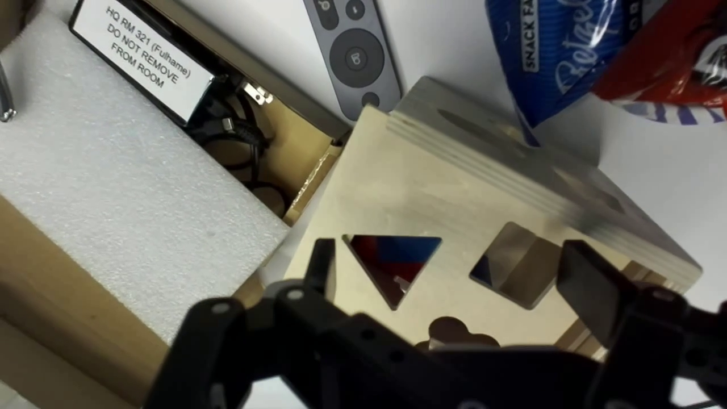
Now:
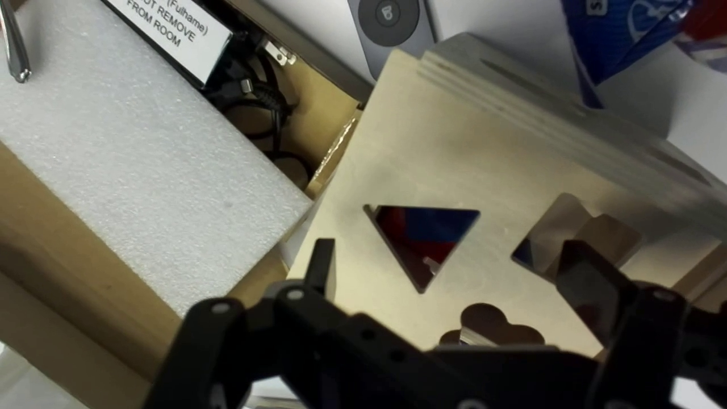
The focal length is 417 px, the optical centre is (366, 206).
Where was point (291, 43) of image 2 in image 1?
[267, 84]
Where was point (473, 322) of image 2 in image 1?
[438, 334]
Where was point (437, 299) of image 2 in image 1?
[408, 314]
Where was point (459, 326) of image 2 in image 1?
[427, 337]
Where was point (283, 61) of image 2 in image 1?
[261, 101]
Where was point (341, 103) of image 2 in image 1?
[314, 137]
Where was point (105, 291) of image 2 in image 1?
[90, 321]
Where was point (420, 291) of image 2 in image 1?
[393, 308]
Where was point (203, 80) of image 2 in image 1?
[186, 119]
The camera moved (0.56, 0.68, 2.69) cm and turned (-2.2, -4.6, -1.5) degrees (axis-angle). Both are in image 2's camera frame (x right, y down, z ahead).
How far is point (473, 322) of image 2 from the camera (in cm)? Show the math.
Same point in image 1: (438, 334)
Lens distortion: small
Corrected for the turn = (438, 334) rotated by (2.2, 4.6, 1.5) degrees = (469, 321)
Shift in x = 469 - 473 = -4 px, too small to triangulate
Depth ≈ 20.1 cm
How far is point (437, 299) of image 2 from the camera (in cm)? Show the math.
Same point in image 1: (408, 314)
Lens distortion: small
Corrected for the turn = (408, 314) rotated by (2.2, 4.6, 1.5) degrees = (439, 300)
Shift in x = 439 - 437 = 2 px, too small to triangulate
Depth ≈ 18.9 cm
